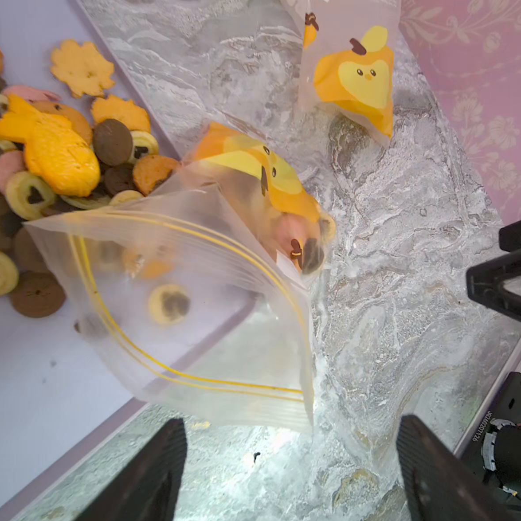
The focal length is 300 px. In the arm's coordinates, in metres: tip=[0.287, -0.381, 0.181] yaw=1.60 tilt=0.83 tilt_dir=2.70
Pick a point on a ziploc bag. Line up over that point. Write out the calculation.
Ziploc bag: at (348, 28)
Where the gripper would land: (202, 377)
Offset right in the picture ≈ 0.121 m
Offset up in the picture ≈ 0.335 m
Picture right, in the arm's axes = (cos(yaw), sin(yaw)) = (cos(1.60), sin(1.60)) = (-0.029, 1.000)
Picture up, in the arm's axes = (-sin(yaw), cos(yaw)) = (-1.000, -0.029)
Move = offset right × picture right + offset up × picture up = 0.121 × (-0.029, 1.000) + 0.335 × (-1.000, -0.029) = (-0.339, 0.111) m
Target = tip + move = (0.287, -0.381) + (-0.339, 0.111) = (-0.052, -0.270) m
Distance to move = √((-0.339)² + 0.111²) = 0.357 m
Already lined up (within 0.02 m)? 0.357 ≥ 0.02, so no
